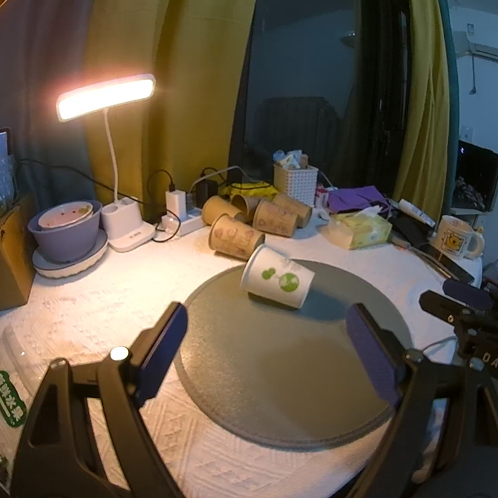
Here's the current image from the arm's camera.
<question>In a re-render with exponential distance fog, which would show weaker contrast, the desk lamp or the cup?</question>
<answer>the desk lamp</answer>
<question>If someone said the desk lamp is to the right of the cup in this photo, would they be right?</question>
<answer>no</answer>
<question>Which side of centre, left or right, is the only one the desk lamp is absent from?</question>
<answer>right</answer>
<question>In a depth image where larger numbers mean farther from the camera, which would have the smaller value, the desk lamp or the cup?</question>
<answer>the cup</answer>
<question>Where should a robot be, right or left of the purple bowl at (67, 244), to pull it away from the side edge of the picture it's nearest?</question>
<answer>right</answer>
